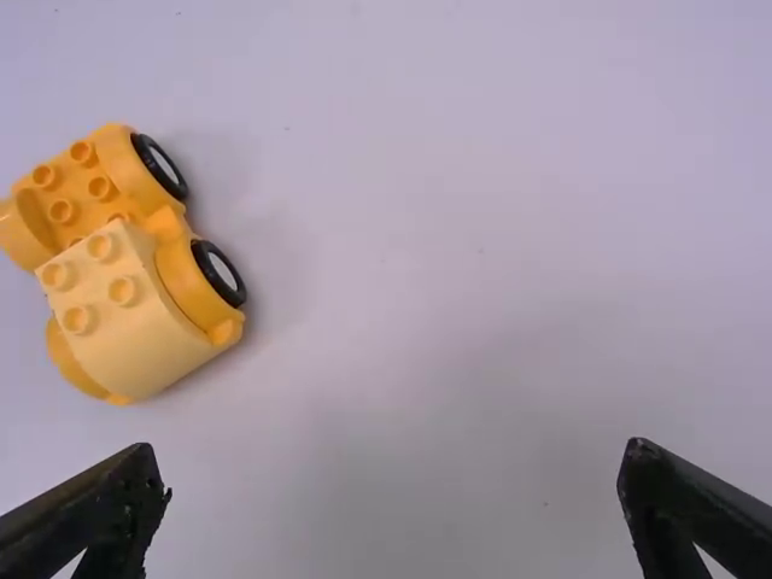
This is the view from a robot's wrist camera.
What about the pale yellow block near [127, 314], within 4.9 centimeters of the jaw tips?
No.
